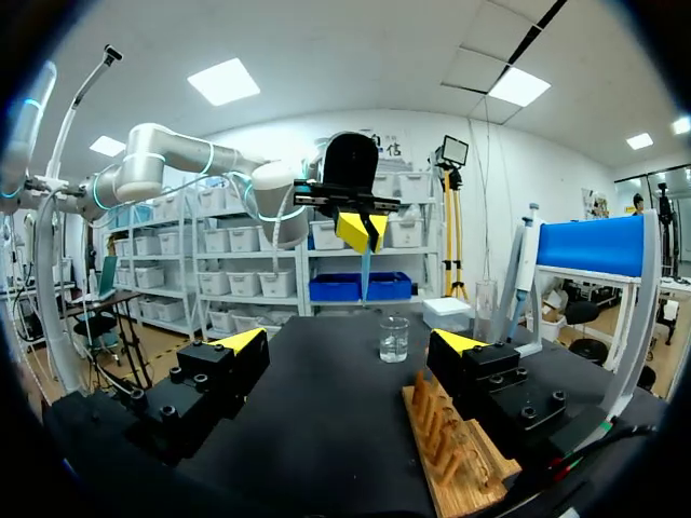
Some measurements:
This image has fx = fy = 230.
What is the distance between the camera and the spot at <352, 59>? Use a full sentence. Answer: The camera is separated from the spot at <352, 59> by 1.50 meters.
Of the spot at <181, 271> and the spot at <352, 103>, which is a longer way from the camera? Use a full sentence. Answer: In terms of distance to the camera, between the spot at <181, 271> and the spot at <352, 103> the larger belongs to the spot at <352, 103>.
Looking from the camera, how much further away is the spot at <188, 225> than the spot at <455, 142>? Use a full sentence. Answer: The depth of the spot at <188, 225> exceeds that of the spot at <455, 142> by 0.66 meters.
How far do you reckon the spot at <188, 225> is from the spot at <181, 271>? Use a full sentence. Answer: The spot at <188, 225> and the spot at <181, 271> are 0.61 meters apart.
